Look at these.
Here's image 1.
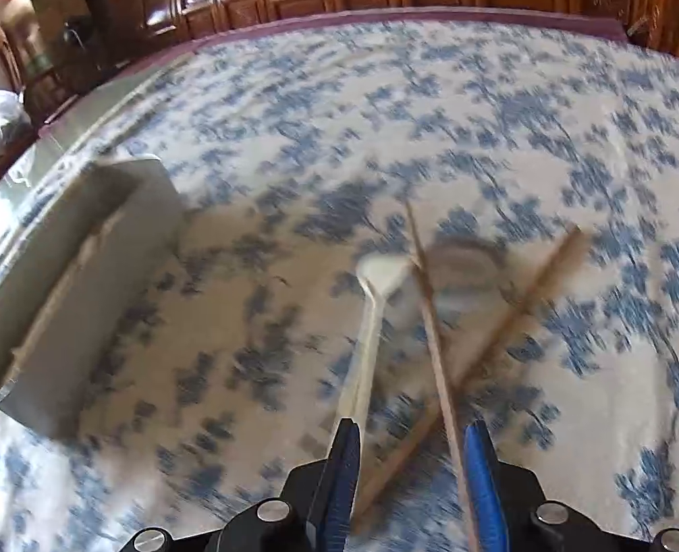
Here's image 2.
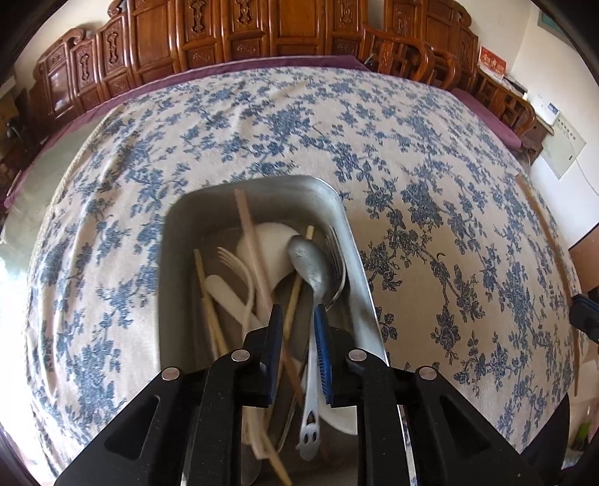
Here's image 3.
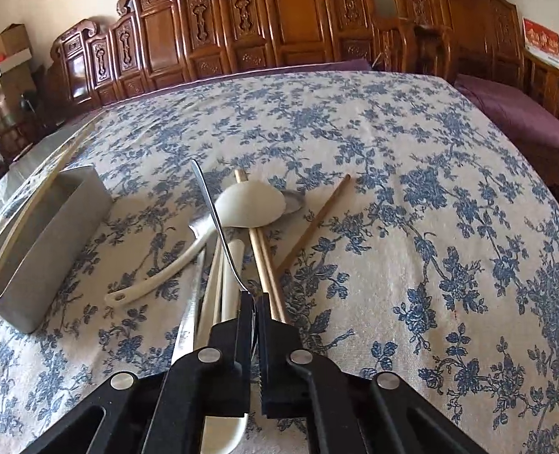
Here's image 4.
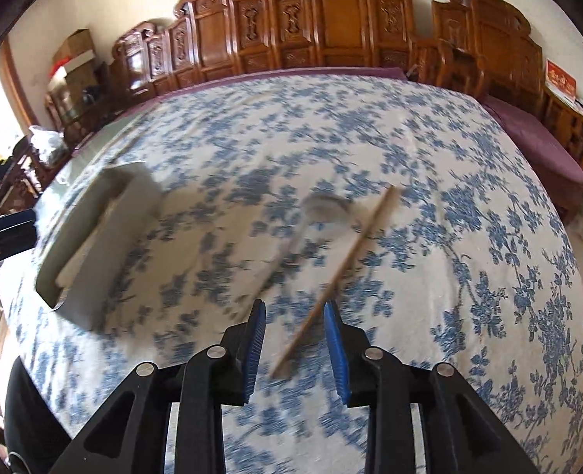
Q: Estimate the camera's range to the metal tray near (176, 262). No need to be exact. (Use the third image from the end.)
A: Roughly 0.15 m.
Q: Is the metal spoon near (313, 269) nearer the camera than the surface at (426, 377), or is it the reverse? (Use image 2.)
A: The surface at (426, 377), by the look of it.
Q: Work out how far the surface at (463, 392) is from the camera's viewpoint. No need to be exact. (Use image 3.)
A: Looks like 0.12 m.
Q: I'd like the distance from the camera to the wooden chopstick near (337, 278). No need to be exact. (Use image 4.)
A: About 0.18 m.
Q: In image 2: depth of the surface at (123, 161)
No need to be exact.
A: 0.25 m.
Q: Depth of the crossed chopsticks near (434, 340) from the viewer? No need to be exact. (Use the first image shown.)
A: Maybe 0.19 m.
